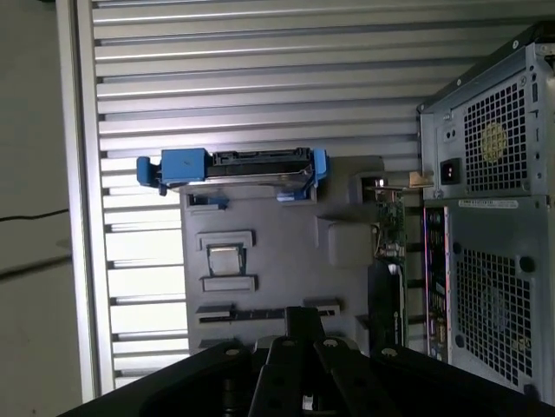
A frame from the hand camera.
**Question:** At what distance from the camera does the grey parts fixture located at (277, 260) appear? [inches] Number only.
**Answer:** 14.2

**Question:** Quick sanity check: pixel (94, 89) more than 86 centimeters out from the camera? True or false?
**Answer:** False.

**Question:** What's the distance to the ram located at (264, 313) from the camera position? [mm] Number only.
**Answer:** 357

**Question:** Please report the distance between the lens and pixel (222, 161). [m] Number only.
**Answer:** 0.215

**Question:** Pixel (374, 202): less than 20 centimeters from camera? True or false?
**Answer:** False.

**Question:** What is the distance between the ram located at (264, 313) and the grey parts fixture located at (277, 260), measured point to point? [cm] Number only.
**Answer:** 5.6

